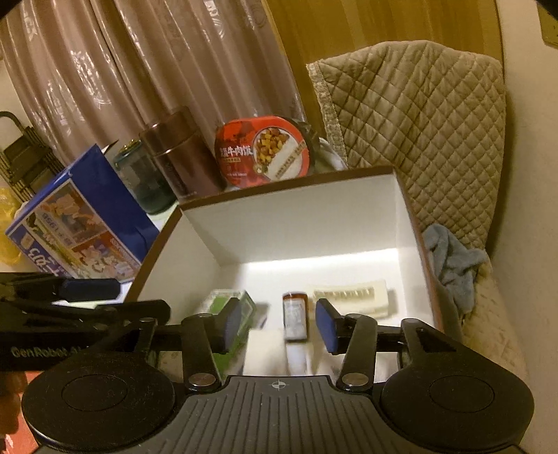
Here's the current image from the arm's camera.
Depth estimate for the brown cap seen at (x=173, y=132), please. Approximately 0.406 m.
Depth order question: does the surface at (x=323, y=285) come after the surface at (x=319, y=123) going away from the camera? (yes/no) No
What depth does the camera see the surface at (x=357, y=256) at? That's 0.303 m.
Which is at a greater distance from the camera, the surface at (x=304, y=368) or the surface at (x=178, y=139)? I think the surface at (x=178, y=139).
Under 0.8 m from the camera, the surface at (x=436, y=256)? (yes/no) Yes
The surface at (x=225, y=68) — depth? Depth: 1.066 m.
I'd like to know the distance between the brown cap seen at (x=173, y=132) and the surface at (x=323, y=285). About 0.357 m.
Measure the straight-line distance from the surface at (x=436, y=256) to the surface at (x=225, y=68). 1.214 m
